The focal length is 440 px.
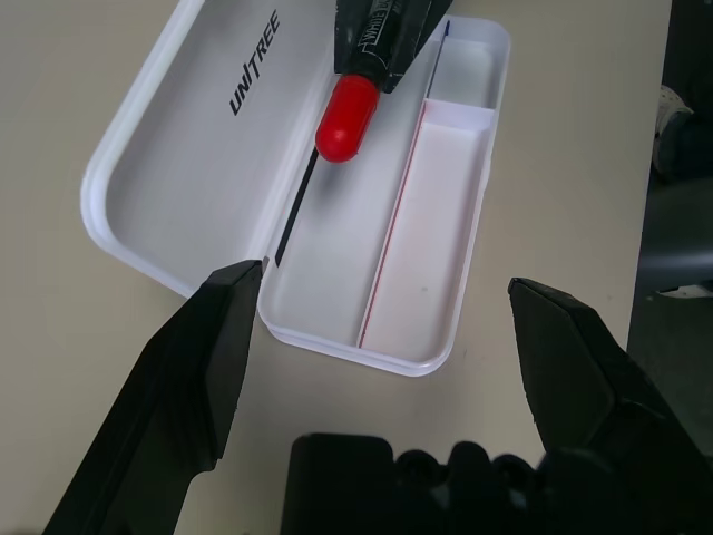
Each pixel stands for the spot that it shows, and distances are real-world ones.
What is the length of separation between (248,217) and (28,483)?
0.141 m

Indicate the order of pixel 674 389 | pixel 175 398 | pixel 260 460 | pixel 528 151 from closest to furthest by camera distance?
pixel 175 398 → pixel 260 460 → pixel 528 151 → pixel 674 389

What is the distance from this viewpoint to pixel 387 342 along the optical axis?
0.192 metres

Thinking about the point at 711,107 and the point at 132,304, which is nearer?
the point at 132,304

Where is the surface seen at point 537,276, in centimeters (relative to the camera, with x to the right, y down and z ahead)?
(8.3, 0.4, 20.1)

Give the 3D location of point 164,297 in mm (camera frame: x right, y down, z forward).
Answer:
(-90, 14, 206)

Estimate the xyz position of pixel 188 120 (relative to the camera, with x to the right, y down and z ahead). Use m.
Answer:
(-0.056, -0.049, 0.147)

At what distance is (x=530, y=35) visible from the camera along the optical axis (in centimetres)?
25.9

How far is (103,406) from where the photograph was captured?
0.621 ft

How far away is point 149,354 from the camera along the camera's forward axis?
0.082 meters

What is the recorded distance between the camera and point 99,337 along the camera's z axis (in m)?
0.201

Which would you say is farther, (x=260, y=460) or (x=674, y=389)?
(x=674, y=389)

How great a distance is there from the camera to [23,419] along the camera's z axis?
0.189 meters

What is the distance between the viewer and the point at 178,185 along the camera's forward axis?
147 mm

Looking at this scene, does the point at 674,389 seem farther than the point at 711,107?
No

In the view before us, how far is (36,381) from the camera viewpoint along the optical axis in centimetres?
19.5

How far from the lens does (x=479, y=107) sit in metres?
0.222

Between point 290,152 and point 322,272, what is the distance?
0.063 meters

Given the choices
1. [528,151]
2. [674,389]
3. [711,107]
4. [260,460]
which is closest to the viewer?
[260,460]

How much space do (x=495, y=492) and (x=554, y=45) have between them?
272 millimetres

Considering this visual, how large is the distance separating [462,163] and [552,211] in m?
0.049

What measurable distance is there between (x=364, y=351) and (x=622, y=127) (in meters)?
0.179

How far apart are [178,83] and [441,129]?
14.1cm
